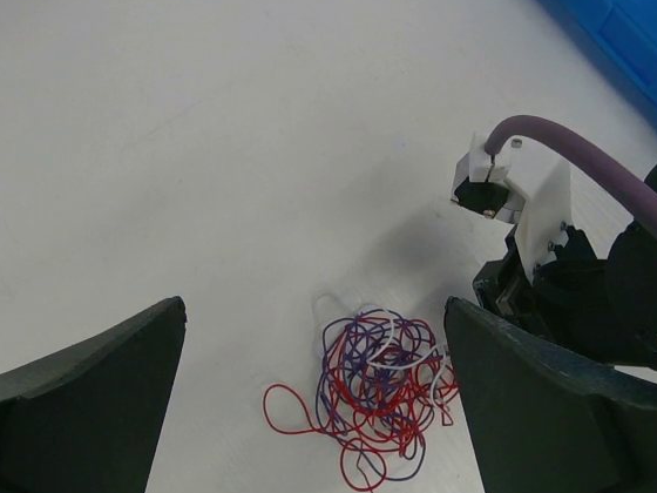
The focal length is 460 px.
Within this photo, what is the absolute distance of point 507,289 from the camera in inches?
9.81

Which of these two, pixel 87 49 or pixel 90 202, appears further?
pixel 87 49

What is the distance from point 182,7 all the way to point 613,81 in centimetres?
40.7

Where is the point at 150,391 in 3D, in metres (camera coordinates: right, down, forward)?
(-0.046, 0.037, 0.117)

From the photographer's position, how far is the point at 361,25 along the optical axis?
43.6 cm

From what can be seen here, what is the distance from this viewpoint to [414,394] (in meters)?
0.351

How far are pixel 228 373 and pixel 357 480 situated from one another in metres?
0.127

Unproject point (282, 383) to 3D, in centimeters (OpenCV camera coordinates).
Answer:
(-3.7, 10.7, 35.8)

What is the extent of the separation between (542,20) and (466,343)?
0.417 meters

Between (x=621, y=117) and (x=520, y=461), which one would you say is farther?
(x=621, y=117)

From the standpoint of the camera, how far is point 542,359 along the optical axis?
92 mm

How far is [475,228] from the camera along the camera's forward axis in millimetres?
386

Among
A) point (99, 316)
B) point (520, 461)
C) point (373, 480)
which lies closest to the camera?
point (520, 461)

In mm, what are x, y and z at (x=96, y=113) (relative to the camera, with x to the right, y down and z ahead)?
(-214, -123, 420)

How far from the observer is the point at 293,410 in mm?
353

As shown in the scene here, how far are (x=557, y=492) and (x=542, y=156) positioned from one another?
17.1 centimetres

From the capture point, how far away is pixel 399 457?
0.343 m

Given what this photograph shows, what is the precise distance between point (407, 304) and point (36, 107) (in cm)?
38.4

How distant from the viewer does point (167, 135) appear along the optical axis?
1.355 feet

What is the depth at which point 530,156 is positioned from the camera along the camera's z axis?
0.709ft

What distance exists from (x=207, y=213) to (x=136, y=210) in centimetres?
6.3

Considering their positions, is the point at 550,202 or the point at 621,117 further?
the point at 621,117

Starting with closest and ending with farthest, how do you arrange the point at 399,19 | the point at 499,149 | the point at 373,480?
the point at 499,149
the point at 373,480
the point at 399,19
